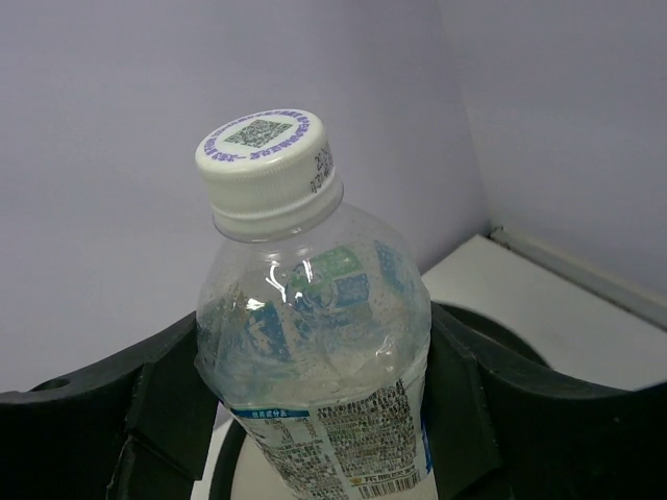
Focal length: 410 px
If I'm looking through this camera, how far away is point (558, 216)? (in millimeters)
542

Is point (471, 272) nearer to the point the photo was taken from than point (409, 456)?
no

what is distance of point (130, 136) to the camera
(in millimeters)
403

how far away is point (471, 272) from point (409, 456)
(in millimeters)
527

Roughly how far is point (158, 343) from point (312, 414) in the actual scene? (in millimeters)
41

